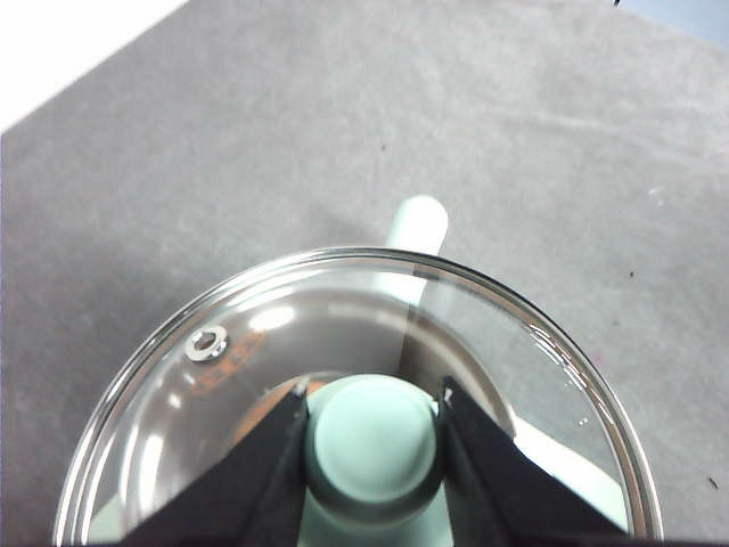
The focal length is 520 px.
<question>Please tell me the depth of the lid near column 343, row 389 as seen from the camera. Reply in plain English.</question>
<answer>Seen from the camera, the lid near column 343, row 389 lies at a depth of 10.6 centimetres.</answer>
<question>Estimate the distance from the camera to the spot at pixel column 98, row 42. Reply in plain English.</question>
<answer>The spot at pixel column 98, row 42 has a depth from the camera of 49.8 centimetres.</answer>
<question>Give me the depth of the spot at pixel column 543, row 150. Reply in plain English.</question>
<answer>In this image, the depth of the spot at pixel column 543, row 150 is roughly 49.4 centimetres.</answer>
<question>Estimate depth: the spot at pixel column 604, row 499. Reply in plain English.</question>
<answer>In camera coordinates, the spot at pixel column 604, row 499 has a depth of 14.5 centimetres.</answer>
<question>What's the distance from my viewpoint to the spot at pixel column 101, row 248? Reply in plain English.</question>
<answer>The spot at pixel column 101, row 248 is at a depth of 40.1 centimetres.</answer>
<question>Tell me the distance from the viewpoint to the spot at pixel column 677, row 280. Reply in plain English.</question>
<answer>The scene depth at the spot at pixel column 677, row 280 is 43.0 centimetres.</answer>
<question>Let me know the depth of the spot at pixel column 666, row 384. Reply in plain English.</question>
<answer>Relative to the camera, the spot at pixel column 666, row 384 sits at a depth of 38.2 centimetres.</answer>
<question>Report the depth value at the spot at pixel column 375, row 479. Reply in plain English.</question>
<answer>The distance from the camera to the spot at pixel column 375, row 479 is 9.6 centimetres.</answer>
